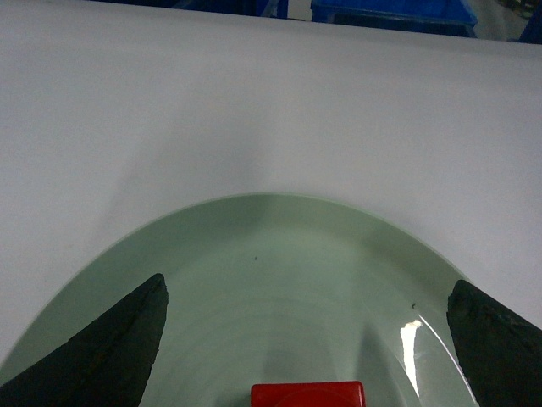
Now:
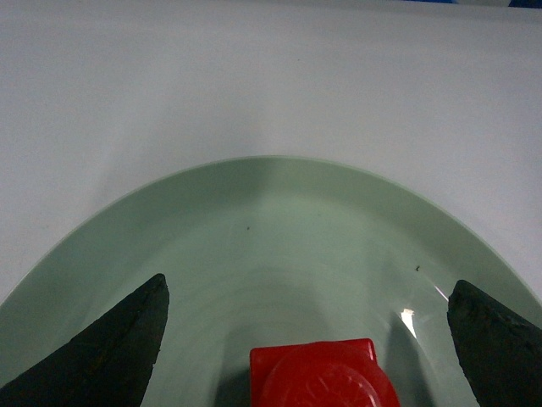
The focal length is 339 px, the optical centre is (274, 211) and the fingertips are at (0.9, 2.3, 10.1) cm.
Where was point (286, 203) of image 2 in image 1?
[287, 237]
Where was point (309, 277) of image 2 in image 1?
[307, 310]
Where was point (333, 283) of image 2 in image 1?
[331, 317]
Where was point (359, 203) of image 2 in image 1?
[357, 240]
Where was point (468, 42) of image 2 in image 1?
[478, 78]
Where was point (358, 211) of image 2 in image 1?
[356, 248]
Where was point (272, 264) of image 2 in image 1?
[273, 295]
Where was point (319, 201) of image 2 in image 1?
[319, 236]
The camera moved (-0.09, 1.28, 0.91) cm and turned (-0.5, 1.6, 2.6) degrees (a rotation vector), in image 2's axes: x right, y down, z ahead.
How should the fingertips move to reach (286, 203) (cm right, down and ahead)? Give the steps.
In image 1: (287, 237)
Lens distortion: small
Without the rotation = (287, 237) rotated by (0.5, -1.6, -2.6) degrees = (279, 234)
Shift in y = 234 - 203 = 31 px
Pixels from centre = 234 - 211 = 23 px
Depth = (focal length * move down - pixels from centre * move ahead) / shift = (339 * 1.28 - 23 * 0.91) / 31 = (433.92 - 20.93) / 31 = 412.99 / 31 = 13.3 cm
Right of the camera = (x - centre x) * depth / focal length = (286 - 274) * 13.3 / 339 = 0.5 cm
Down from the camera = (y - centre y) * depth / focal length = (203 - 211) * 13.3 / 339 = -0.3 cm
From the fingertips = (right, down, depth) - fingertips = (0.5, -0.3, 13.3) - (0.9, 2.3, 10.1) = (-0.4, -2.6, 3.2) cm
Would closing now pinch that exact spot? no
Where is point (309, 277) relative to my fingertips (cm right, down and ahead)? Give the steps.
In image 1: (307, 310)
Lens distortion: small
Without the rotation = (307, 310) rotated by (0.5, -1.6, -2.6) degrees = (302, 305)
Shift in y = 305 - 277 = 28 px
Pixels from centre = 305 - 211 = 94 px
Depth = (focal length * move down - pixels from centre * move ahead) / shift = (339 * 1.28 - 94 * 0.91) / 28 = (433.92 - 85.54) / 28 = 348.38 / 28 = 12.4 cm
Right of the camera = (x - centre x) * depth / focal length = (309 - 274) * 12.4 / 339 = 1.3 cm
Down from the camera = (y - centre y) * depth / focal length = (277 - 211) * 12.4 / 339 = 2.4 cm
From the fingertips = (right, down, depth) - fingertips = (1.3, 2.4, 12.4) - (0.9, 2.3, 10.1) = (0.4, 0.1, 2.3) cm
Would closing now pinch that exact spot? no
